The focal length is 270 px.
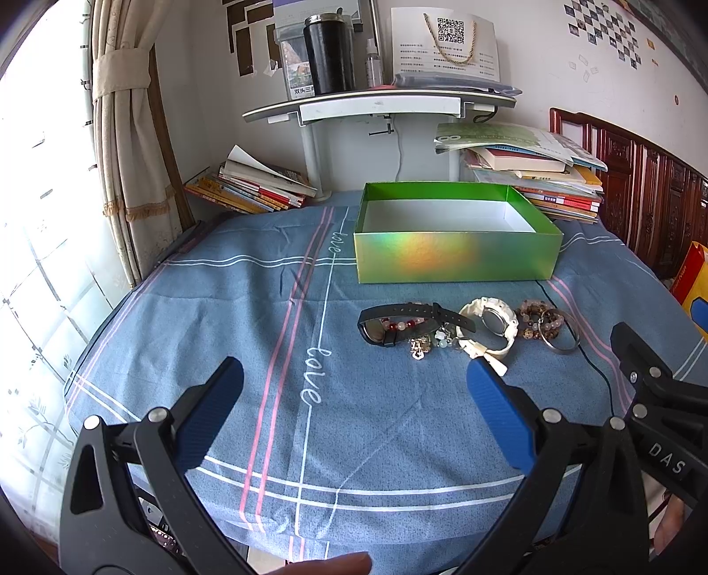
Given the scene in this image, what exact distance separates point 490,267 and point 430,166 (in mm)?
451

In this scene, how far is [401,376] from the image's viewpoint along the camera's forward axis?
0.776 ft

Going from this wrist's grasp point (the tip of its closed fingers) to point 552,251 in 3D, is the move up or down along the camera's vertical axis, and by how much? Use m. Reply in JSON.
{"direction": "up", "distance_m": 0.072}

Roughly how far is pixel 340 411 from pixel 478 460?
123 millimetres

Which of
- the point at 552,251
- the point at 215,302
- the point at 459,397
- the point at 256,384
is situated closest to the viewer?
the point at 459,397

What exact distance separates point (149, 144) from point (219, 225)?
0.880ft

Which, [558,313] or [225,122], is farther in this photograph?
[225,122]

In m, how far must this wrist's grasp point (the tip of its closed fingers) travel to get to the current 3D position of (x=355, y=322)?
0.17

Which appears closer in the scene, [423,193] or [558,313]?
[558,313]

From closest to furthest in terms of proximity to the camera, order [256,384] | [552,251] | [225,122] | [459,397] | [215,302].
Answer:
[459,397], [256,384], [552,251], [215,302], [225,122]

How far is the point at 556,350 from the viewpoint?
0.725 feet

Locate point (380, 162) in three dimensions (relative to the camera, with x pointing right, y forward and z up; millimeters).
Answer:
(70, 666, 309)

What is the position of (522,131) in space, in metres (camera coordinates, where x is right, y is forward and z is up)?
(0.347, 0.417, 0.306)

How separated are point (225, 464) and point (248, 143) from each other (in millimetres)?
728

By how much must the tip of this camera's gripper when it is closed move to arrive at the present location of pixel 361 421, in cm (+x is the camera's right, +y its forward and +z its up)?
(0.7, 7.3, -8.2)

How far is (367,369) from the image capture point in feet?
0.81

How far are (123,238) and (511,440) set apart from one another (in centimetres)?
59.8

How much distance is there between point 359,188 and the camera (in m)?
0.71

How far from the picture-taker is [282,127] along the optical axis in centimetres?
61.1

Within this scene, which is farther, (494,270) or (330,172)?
(330,172)

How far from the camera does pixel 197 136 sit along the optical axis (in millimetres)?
569

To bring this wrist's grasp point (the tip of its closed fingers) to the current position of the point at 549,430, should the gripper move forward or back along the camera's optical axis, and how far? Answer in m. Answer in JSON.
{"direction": "back", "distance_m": 0.075}

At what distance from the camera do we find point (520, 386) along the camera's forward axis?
0.20 meters

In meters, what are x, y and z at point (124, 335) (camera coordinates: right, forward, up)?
(-0.356, 0.305, -0.086)

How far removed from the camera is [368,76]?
1.409 feet

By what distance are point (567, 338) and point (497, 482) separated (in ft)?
0.60

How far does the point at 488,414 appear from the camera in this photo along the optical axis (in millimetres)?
83
